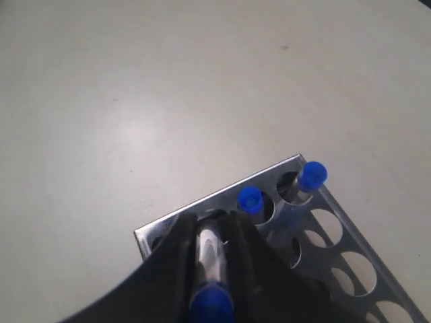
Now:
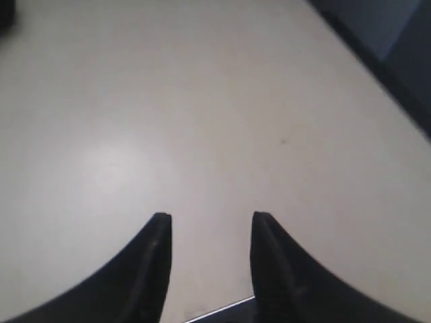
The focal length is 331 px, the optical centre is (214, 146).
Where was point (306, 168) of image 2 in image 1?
[315, 70]
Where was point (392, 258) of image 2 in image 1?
[415, 138]
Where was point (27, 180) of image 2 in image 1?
[39, 128]
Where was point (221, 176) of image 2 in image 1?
[226, 93]
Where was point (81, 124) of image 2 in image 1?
[80, 70]
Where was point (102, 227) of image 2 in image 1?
[118, 157]
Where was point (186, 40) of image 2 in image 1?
out of view
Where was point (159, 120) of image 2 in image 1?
[157, 53]
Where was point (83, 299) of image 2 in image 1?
on the gripper
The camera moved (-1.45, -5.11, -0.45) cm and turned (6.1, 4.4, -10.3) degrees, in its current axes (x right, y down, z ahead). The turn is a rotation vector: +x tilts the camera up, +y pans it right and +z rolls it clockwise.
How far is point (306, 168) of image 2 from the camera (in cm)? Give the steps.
Match in image 1: (315, 70)
Lens distortion: small
Without the rotation = (315, 70) rotated by (-6.1, -4.4, 10.3) degrees = (295, 124)
Disparity in y = 124 − 168 = -44 px
Pixels from centre = 124 − 146 = -22 px
Depth = (focal length × move down − pixels from centre × move ahead) ÷ disparity = (331 × (-5.11) − (-22) × (-0.45)) ÷ (-44) = (-1691.41 − 9.9) ÷ (-44) = -1701.31 ÷ (-44) = 38.7 cm
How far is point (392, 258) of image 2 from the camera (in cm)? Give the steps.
Match in image 1: (415, 138)
Lens distortion: small
Without the rotation = (415, 138) rotated by (-6.1, -4.4, 10.3) degrees = (379, 205)
Disparity in y = 205 − 258 = -53 px
Pixels from centre = 205 − 146 = 59 px
Depth = (focal length × move down − pixels from centre × move ahead) ÷ disparity = (331 × (-5.11) − 59 × (-0.45)) ÷ (-53) = (-1691.41 − (-26.55)) ÷ (-53) = -1664.86 ÷ (-53) = 31.4 cm
